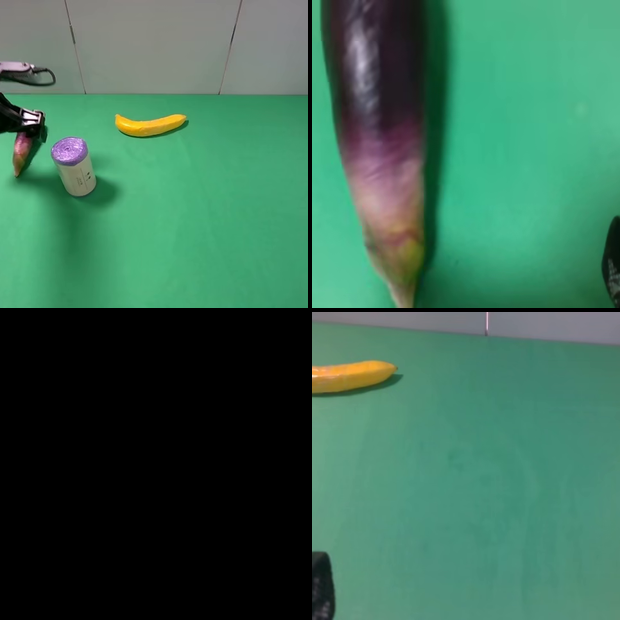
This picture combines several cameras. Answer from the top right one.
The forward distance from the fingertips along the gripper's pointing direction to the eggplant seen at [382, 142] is 4 cm.
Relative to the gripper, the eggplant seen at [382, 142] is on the left.
